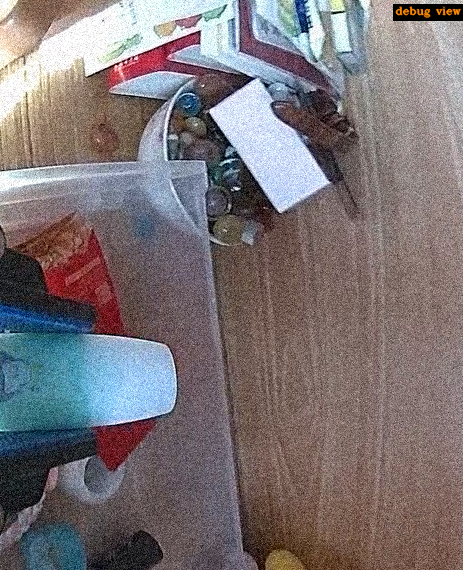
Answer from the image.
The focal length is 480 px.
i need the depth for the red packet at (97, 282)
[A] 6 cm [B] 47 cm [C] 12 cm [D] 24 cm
D
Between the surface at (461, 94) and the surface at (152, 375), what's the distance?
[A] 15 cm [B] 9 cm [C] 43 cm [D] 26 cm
D
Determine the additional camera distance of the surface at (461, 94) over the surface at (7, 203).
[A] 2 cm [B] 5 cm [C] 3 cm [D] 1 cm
B
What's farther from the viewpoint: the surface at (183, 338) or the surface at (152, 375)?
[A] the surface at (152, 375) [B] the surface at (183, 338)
B
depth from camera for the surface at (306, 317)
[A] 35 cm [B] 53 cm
A
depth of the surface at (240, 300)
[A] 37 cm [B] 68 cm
A
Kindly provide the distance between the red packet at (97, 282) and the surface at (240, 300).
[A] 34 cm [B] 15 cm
B
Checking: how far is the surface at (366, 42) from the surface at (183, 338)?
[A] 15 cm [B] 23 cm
B
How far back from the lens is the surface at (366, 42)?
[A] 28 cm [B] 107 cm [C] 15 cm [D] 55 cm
A
